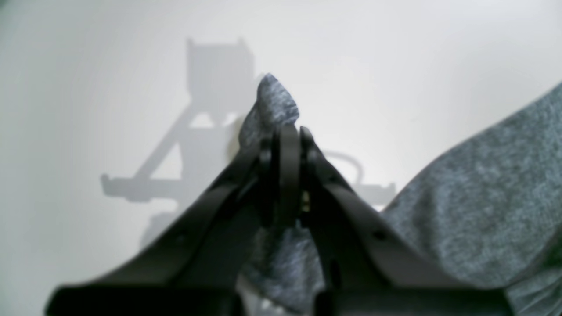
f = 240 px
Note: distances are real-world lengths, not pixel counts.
So how far is pixel (542, 27) from pixel (66, 204)?
Answer: 12.0 inches
Pixel (452, 14) from pixel (434, 192), distance?
Answer: 4.0 inches
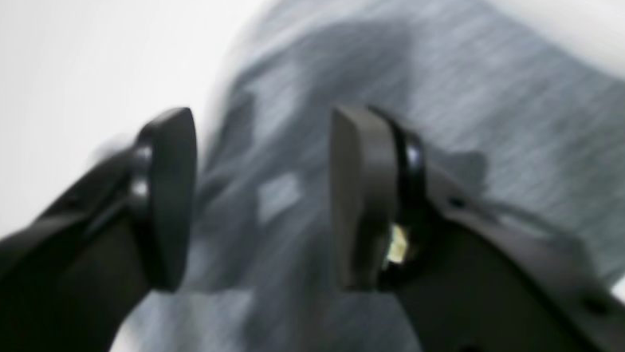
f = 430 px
So how far is the T-shirt at (433, 116) from the white table at (20, 37)?
Answer: 10.5 inches
Pixel (72, 53) from pixel (289, 338), distance?
Answer: 8.3 inches
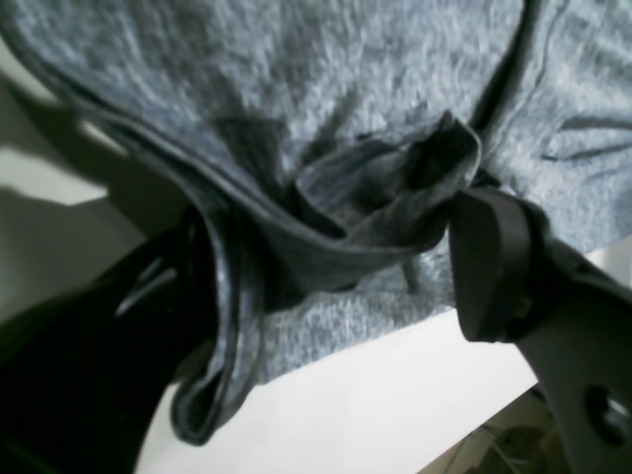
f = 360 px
So how far is pixel (2, 272) from pixel (303, 125)?
Answer: 3.4 inches
Pixel (10, 68) from pixel (421, 27), distance?
Answer: 4.1 inches
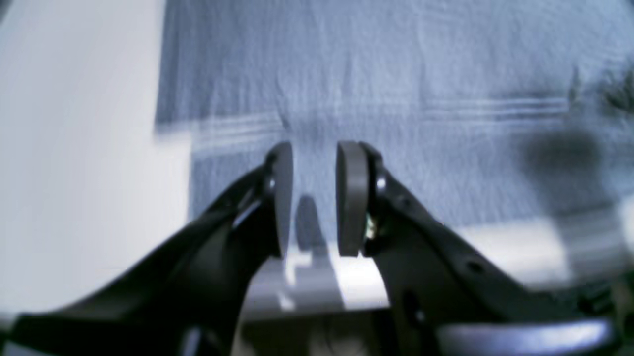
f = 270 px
So how far is the cloth at (396, 73) from pixel (22, 257)?
Answer: 14.3 inches
Pixel (429, 188) from pixel (510, 17), distance?
Answer: 7.9 inches
